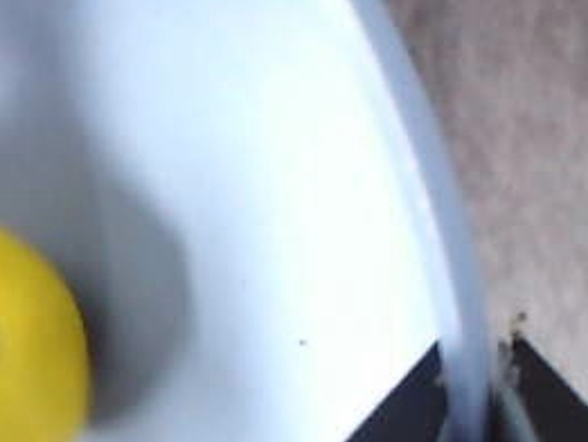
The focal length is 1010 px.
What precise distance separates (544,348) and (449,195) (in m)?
0.16

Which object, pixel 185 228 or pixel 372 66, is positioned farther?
pixel 185 228

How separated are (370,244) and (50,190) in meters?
0.08

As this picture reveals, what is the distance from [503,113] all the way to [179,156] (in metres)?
0.11

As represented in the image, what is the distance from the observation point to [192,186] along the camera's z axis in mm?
176

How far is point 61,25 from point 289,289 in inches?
2.46

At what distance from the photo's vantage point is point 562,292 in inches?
9.79

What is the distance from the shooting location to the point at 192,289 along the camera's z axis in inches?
7.23

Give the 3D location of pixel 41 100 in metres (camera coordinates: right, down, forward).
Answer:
(-0.045, -0.022, 0.196)

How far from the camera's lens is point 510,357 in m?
0.12

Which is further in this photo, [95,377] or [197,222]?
[95,377]

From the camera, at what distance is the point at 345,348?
15.9 cm

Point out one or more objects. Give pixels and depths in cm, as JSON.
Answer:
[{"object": "round light-blue plate", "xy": [192, 82], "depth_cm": 16.8}]

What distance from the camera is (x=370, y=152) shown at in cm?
14.3

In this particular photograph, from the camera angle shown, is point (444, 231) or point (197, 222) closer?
point (444, 231)

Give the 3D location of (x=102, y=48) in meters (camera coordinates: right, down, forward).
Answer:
(-0.032, -0.029, 0.180)

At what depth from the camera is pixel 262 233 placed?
0.548 feet

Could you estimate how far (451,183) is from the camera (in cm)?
10.9
